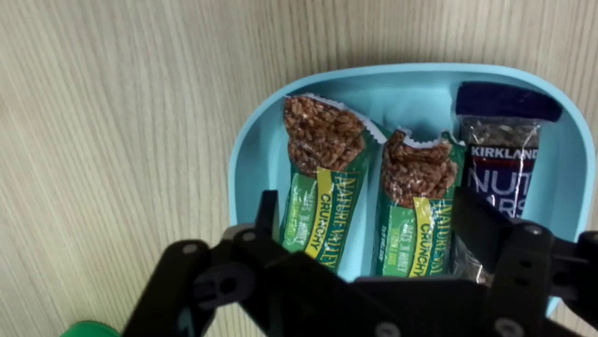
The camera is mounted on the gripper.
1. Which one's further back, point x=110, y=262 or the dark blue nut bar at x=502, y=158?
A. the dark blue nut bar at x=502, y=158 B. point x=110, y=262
B.
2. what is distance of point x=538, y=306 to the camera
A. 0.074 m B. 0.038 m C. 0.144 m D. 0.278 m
A.
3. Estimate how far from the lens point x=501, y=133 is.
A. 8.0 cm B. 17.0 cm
B.
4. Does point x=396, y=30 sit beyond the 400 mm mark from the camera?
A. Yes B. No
B.
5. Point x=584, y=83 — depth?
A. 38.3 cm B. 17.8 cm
B.
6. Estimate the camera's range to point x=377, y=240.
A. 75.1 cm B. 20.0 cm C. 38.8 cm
B.
